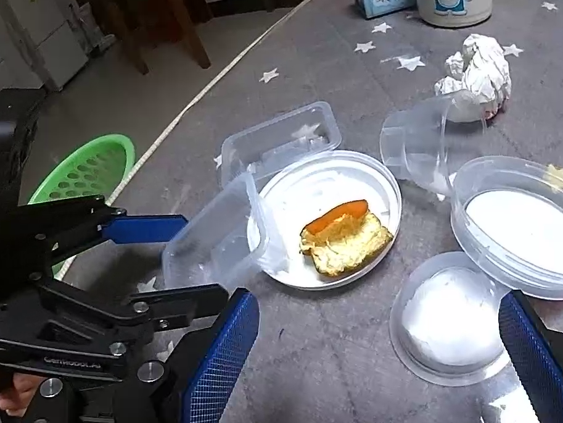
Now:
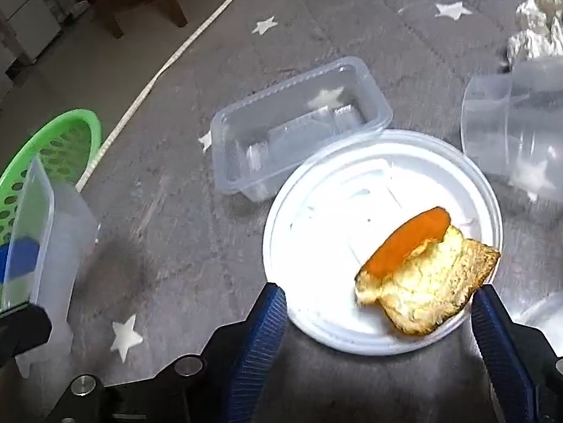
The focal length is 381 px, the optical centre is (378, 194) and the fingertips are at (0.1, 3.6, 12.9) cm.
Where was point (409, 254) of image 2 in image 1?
[332, 222]
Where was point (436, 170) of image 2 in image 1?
[368, 177]
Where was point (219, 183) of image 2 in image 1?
[225, 184]
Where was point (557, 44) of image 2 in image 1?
[463, 85]
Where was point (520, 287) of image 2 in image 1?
[420, 257]
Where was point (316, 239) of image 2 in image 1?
[284, 221]
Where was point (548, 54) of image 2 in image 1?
[457, 93]
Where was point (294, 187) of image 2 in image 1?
[272, 188]
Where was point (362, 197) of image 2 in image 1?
[318, 196]
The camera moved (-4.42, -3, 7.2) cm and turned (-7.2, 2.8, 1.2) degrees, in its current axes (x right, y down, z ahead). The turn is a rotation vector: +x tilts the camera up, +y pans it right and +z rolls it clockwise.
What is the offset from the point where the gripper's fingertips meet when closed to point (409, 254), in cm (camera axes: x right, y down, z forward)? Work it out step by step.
Same point in image 1: (332, 222)
Lens distortion: small
Without the rotation = (332, 222) rotated by (7.2, -2.8, -1.2) degrees = (313, 175)
Parallax in x = 313 - 409 = -96 px
Pixels from centre = 313 - 378 = -65 px
Depth = (focal length * move right - pixels from centre * move ahead) / parallax = (381 * (-4.42) - (-65) * 7.2) / (-96) = (-1684.02 - (-468)) / (-96) = -1216.02 / (-96) = 12.7 cm
Right of the camera = (x - centre x) * depth / focal length = (409 - 378) * 12.7 / 381 = 1.0 cm
Down from the camera = (y - centre y) * depth / focal length = (254 - 194) * 12.7 / 381 = 2.0 cm
From the fingertips = (right, down, depth) - fingertips = (1.0, 2.0, 12.7) - (0.1, 3.6, 12.9) = (0.9, -1.6, -0.2) cm
Between the fingers? maybe
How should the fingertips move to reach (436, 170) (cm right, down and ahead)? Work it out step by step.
Same point in image 1: (368, 177)
Lens distortion: small
Without the rotation = (368, 177) rotated by (7.2, -2.8, -1.2) degrees = (348, 129)
Parallax in x = 348 - 436 = -88 px
Pixels from centre = 348 - 378 = -30 px
Depth = (focal length * move right - pixels from centre * move ahead) / parallax = (381 * (-4.42) - (-30) * 7.2) / (-88) = (-1684.02 - (-216)) / (-88) = -1468.02 / (-88) = 16.7 cm
Right of the camera = (x - centre x) * depth / focal length = (436 - 378) * 16.7 / 381 = 2.5 cm
Down from the camera = (y - centre y) * depth / focal length = (170 - 194) * 16.7 / 381 = -1.1 cm
From the fingertips = (right, down, depth) - fingertips = (2.5, -1.1, 16.7) - (0.1, 3.6, 12.9) = (2.4, -4.7, 3.8) cm
Between the fingers? no
